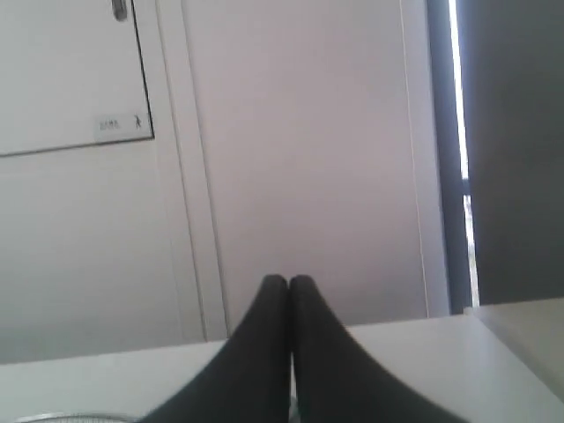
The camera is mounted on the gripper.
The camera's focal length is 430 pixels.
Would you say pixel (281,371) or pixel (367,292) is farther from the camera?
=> Pixel (367,292) is deeper.
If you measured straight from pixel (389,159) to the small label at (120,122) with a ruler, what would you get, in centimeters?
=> 62.8 cm or so.
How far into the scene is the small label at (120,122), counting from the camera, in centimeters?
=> About 101.0 cm.
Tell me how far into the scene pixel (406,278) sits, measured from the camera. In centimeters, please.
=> Pixel (406,278) sits about 104.3 cm away.
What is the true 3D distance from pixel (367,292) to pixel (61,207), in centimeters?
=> Just about 75.6 cm.
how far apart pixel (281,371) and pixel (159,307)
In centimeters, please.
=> It's about 105.5 cm.
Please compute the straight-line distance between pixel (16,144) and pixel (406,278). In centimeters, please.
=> Around 96.9 cm.
